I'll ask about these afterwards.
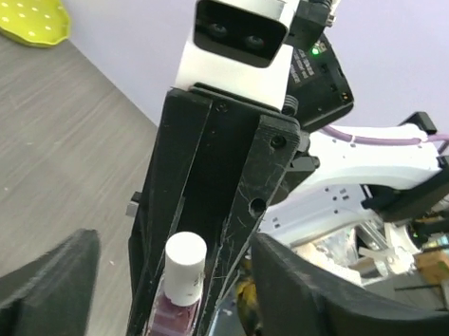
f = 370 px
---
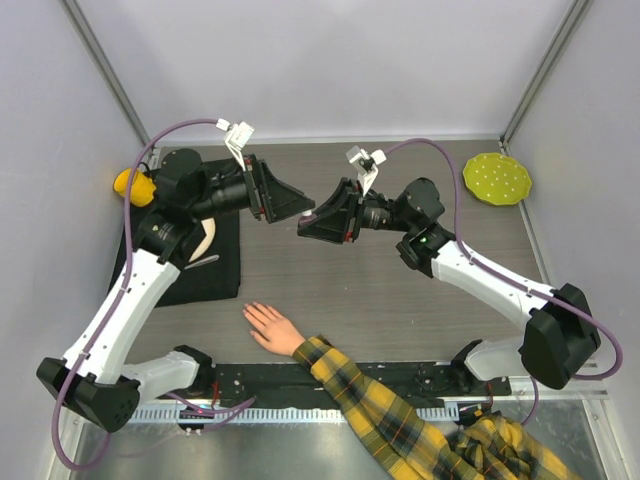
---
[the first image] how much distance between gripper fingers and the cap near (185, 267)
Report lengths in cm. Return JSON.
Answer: {"estimate_cm": 1.7}
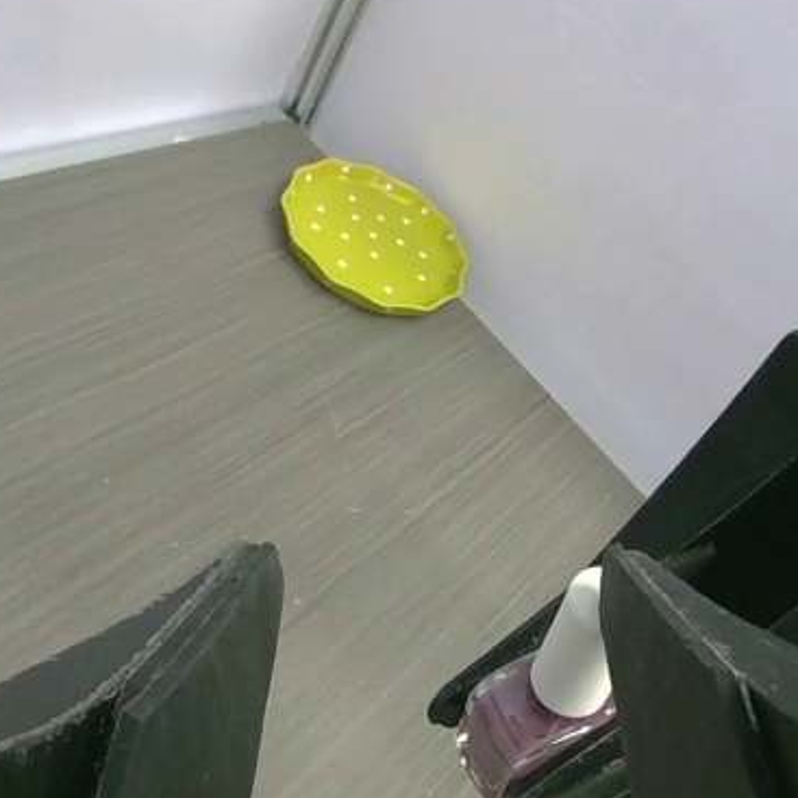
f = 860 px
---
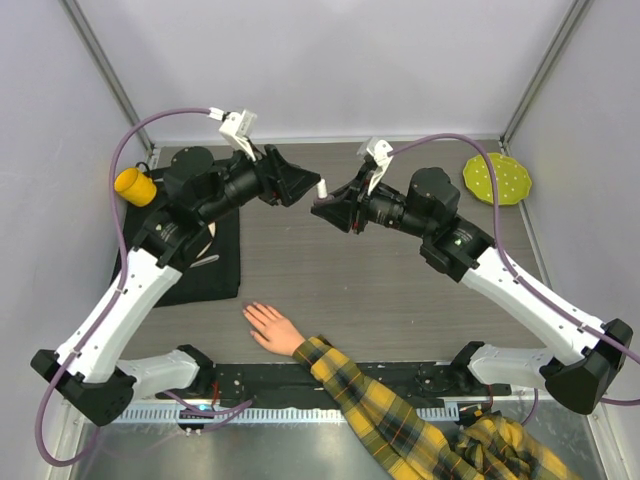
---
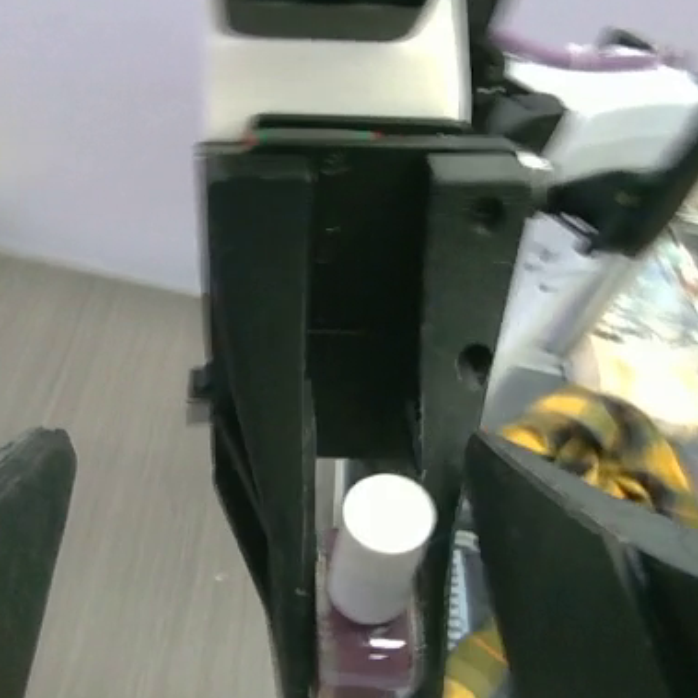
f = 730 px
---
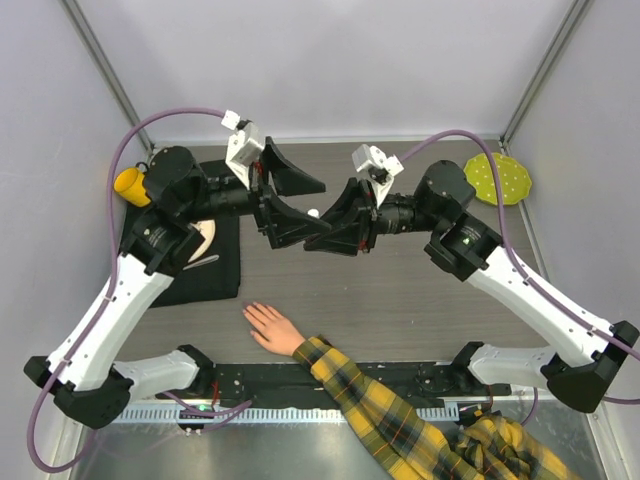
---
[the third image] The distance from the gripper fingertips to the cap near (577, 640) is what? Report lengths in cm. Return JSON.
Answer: {"estimate_cm": 3.1}
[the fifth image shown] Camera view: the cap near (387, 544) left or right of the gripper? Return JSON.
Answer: {"estimate": "right"}
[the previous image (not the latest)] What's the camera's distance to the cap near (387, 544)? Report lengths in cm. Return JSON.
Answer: {"estimate_cm": 12.6}
